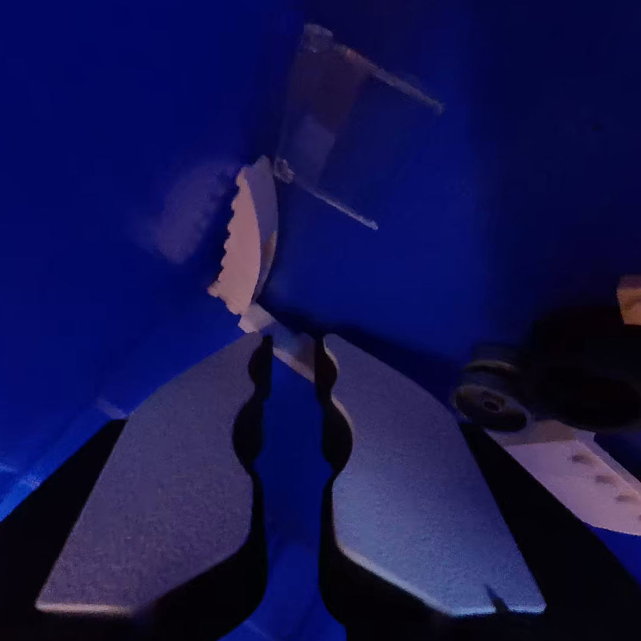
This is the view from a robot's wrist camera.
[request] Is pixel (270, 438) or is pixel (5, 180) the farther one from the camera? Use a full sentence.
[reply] Depth comparison of pixel (270, 438) and pixel (5, 180): the farther is pixel (270, 438).
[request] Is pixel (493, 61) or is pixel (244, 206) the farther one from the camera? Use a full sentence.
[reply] Depth comparison of pixel (493, 61) and pixel (244, 206): the farther is pixel (244, 206).
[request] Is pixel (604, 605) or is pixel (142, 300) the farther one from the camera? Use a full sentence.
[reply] Depth comparison of pixel (604, 605) and pixel (142, 300): the farther is pixel (142, 300).
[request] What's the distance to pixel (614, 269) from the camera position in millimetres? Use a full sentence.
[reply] From where the picture was taken, pixel (614, 269) is about 83 mm away.
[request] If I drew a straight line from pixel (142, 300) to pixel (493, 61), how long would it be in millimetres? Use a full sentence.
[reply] The distance separating pixel (142, 300) and pixel (493, 61) is roughly 76 mm.
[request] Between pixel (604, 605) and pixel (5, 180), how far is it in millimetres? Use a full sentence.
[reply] The straight-line distance between pixel (5, 180) and pixel (604, 605) is 86 mm.
